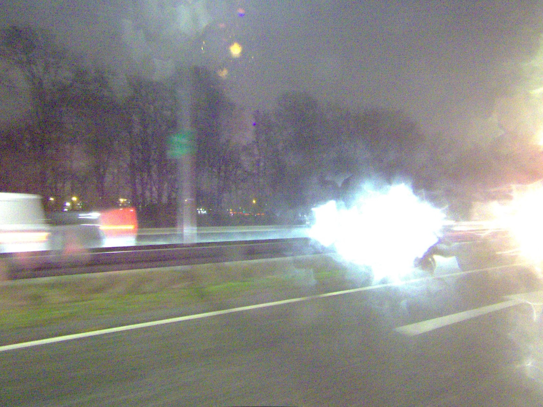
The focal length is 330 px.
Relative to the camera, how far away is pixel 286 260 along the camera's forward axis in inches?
303

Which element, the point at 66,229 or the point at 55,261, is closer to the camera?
the point at 55,261

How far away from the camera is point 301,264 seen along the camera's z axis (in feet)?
24.1

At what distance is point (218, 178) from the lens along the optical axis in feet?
100

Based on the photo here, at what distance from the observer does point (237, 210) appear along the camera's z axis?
70.8 feet

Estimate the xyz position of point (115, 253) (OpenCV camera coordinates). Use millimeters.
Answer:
(-2502, 766, 5274)

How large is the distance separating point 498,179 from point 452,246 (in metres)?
70.6

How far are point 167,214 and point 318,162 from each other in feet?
49.1

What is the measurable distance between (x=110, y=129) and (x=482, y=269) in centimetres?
1861

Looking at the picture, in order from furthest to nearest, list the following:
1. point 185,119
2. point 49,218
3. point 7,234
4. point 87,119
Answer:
point 87,119 > point 49,218 > point 7,234 > point 185,119

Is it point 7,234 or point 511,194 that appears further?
point 511,194

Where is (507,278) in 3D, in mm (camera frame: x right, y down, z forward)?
(4874, 1486, 7032)

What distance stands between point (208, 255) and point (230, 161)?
86.2ft

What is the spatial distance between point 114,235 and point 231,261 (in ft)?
20.5

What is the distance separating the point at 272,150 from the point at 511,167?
173 ft

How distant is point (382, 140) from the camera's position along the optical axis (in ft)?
104

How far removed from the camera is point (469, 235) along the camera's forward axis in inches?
431

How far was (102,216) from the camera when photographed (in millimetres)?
11381

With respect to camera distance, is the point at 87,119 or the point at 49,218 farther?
the point at 87,119

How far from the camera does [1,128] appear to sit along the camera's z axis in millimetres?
29208

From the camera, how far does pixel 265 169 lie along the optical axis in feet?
130

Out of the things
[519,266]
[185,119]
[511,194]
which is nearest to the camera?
[185,119]

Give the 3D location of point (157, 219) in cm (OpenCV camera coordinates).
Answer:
(-649, 88, 1892)
